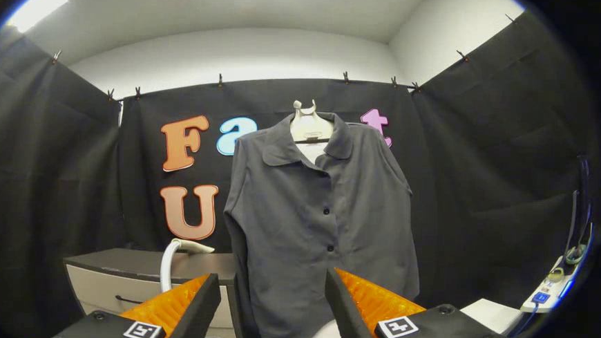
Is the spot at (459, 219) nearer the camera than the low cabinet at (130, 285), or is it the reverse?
The low cabinet at (130, 285)
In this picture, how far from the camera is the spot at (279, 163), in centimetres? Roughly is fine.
55 centimetres
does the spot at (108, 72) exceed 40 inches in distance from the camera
Yes
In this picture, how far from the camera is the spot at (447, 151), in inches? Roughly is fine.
49 inches
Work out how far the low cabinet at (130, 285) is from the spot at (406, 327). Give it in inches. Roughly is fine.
25 inches
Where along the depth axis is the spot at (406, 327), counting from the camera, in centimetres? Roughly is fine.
6 centimetres
